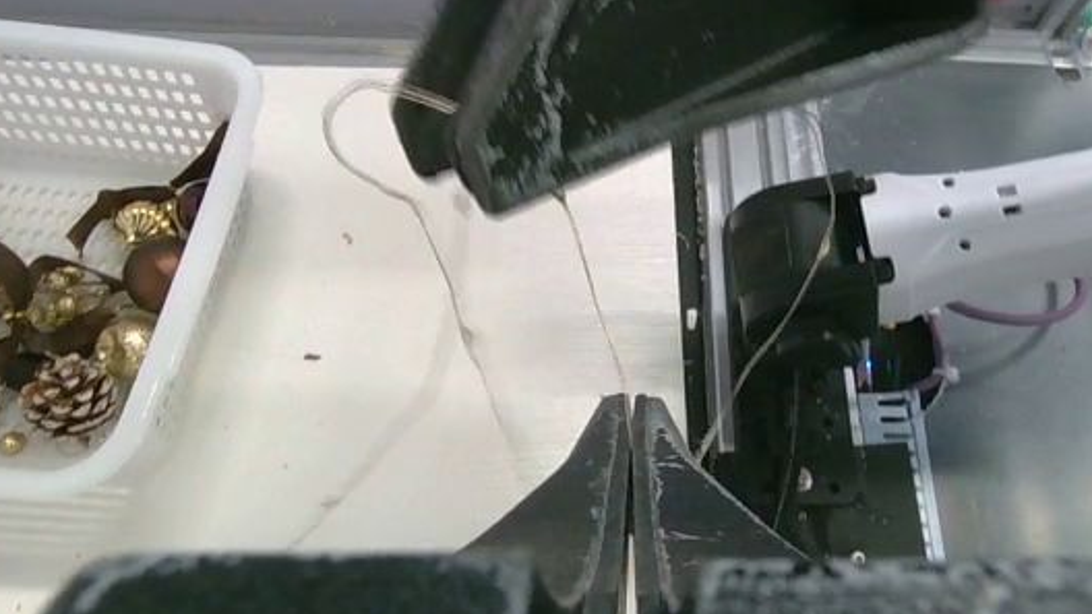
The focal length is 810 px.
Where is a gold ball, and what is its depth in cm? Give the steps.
Pixel: (123, 342)
Edges: (113, 377), (131, 316)
Apparent span = √((131 - 113)² + (377 - 316)²) = 64 px
Actual span ≈ 3.6 cm
Distance = focal length · actual span / apparent span = 810 · 3.6 / 64 = 45.6 cm
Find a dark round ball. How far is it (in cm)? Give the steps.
Pixel: (149, 267)
Edges: (137, 304), (161, 238)
Apparent span = √((161 - 137)² + (304 - 238)²) = 70 px
Actual span ≈ 4.1 cm
Distance = focal length · actual span / apparent span = 810 · 4.1 / 70 = 47.4 cm
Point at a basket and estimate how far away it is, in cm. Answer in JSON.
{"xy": [81, 112], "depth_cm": 49.4}
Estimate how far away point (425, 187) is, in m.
0.557
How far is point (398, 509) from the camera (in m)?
0.462
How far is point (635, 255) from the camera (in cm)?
54.6
